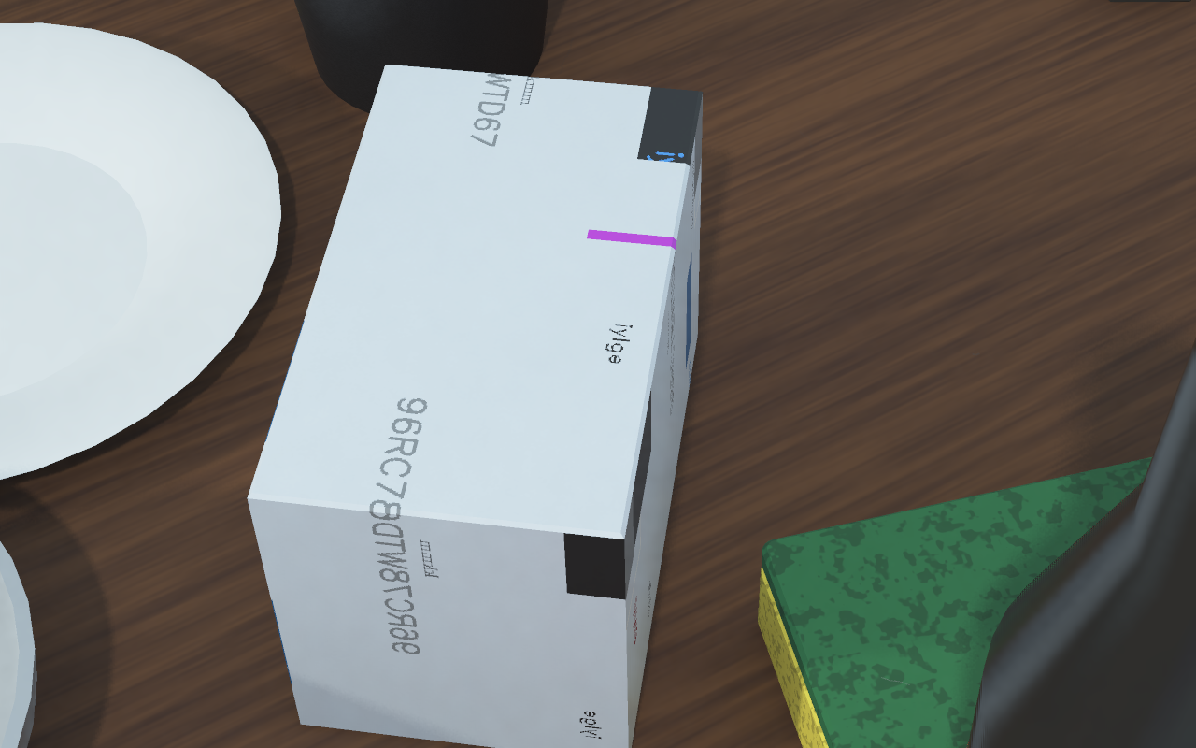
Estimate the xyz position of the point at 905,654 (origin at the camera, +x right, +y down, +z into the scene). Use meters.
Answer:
(0.061, 0.056, 0.433)

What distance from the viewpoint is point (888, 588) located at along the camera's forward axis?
0.443 meters

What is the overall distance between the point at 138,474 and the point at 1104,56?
0.923ft

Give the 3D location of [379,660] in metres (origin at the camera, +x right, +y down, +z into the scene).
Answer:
(-0.044, 0.057, 0.433)

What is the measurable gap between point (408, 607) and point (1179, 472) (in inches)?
7.85

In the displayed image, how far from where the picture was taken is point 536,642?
420 mm

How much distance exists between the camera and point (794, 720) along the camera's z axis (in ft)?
1.483

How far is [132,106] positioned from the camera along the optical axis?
1.863 feet

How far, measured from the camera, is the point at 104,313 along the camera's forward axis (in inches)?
20.87

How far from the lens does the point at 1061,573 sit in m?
0.287

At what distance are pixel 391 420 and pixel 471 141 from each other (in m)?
0.076

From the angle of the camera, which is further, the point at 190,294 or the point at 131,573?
the point at 190,294

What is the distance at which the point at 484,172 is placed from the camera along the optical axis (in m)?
0.451

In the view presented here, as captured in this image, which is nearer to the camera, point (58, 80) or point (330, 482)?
point (330, 482)

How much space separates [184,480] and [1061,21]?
273 mm

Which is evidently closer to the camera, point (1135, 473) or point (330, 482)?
point (330, 482)

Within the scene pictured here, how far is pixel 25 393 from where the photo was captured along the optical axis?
1.679 ft
